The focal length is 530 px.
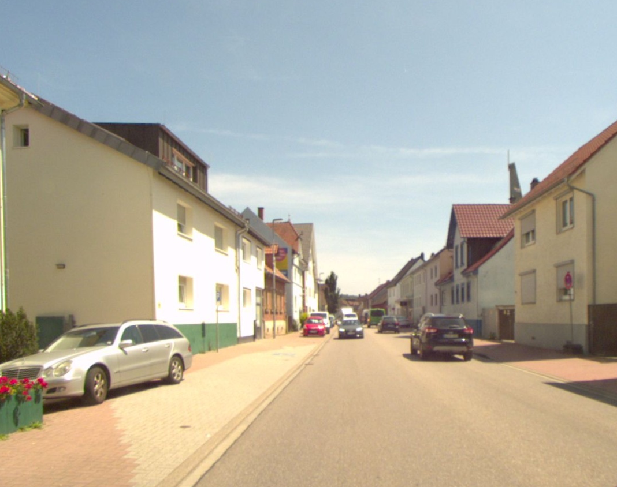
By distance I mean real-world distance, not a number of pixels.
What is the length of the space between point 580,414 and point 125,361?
27.2 ft

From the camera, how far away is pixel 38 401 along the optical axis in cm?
720

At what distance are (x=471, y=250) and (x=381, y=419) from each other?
30.7m

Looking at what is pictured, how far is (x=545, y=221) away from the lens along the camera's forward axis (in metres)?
22.2

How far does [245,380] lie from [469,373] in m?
6.44

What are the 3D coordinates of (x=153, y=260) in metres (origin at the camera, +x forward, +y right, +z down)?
(17.75, -4.95, 0.64)

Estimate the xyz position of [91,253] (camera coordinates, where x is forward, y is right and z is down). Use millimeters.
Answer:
(18205, -7075, 445)

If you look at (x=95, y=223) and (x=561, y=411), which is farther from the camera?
(x=95, y=223)

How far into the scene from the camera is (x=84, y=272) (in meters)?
18.2

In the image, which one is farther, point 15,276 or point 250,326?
point 250,326

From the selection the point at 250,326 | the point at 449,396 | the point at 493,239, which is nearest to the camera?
the point at 449,396

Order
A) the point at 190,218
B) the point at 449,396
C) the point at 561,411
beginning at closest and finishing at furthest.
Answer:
the point at 561,411 < the point at 449,396 < the point at 190,218

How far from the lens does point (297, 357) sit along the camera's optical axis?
69.9 ft

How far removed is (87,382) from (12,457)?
9.01 feet

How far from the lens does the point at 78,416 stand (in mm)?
8707

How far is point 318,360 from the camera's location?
803 inches

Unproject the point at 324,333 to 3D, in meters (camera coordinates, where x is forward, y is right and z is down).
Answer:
(39.12, 1.32, 6.85)

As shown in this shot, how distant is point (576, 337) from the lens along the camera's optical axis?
18.4 meters

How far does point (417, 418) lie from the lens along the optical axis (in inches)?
316

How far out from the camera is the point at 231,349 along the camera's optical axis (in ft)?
81.9

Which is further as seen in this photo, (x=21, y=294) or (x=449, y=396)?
(x=21, y=294)

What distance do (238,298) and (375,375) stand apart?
14.5 m

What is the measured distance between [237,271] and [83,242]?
10.3 m
